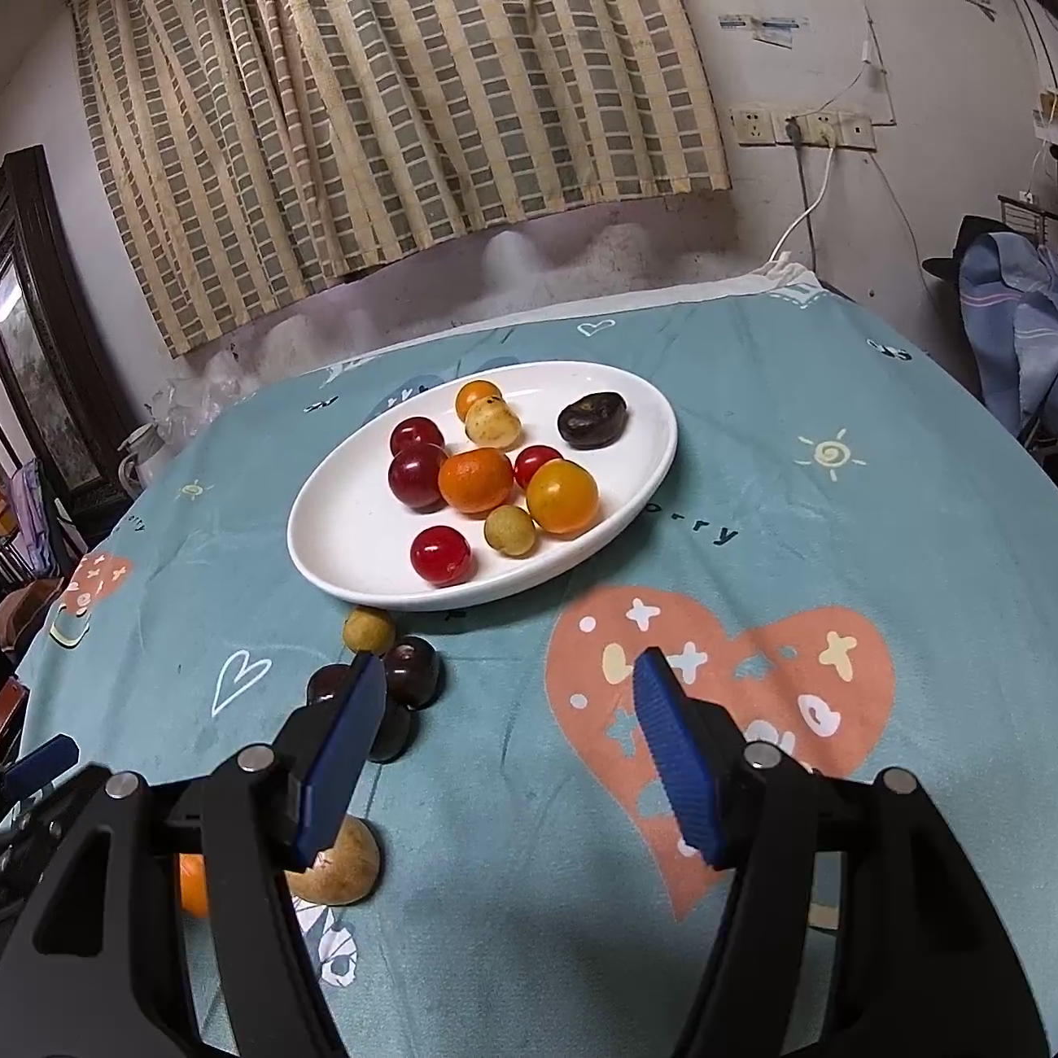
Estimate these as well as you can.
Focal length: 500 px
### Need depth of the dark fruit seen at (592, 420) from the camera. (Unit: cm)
31.3

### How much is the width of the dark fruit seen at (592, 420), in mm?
47

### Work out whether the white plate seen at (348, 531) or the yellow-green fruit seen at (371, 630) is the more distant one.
white plate

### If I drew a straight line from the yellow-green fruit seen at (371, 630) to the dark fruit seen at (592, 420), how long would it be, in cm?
18.7

